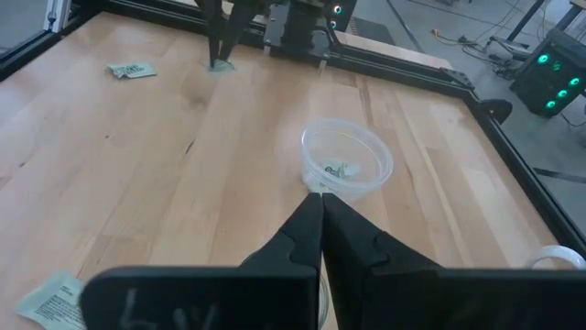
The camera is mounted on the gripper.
Between the spot at pixel (570,91) and the spot at pixel (496,82), the more distant from the lens is the spot at pixel (496,82).
The spot at pixel (310,161) and the spot at pixel (496,50) differ in depth, and the closer of them is the spot at pixel (310,161).
The Euclidean distance from the spot at pixel (496,50) to the spot at pixel (310,161) measures 4.26 metres.
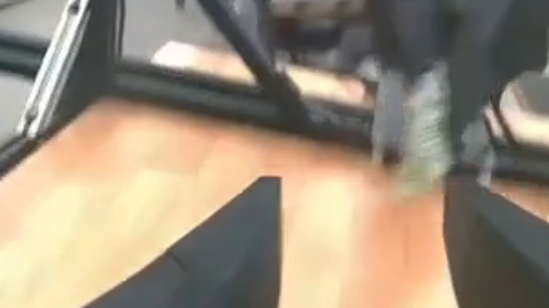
Between the spot at pixel (298,93) and the spot at pixel (400,13), the more distant from the lens is the spot at pixel (298,93).
The spot at pixel (93,261) and the spot at pixel (79,6) differ in depth, and the closer of them is the spot at pixel (93,261).
The Euclidean distance from the spot at pixel (93,261) to the spot at pixel (298,93) measures 0.27 metres.
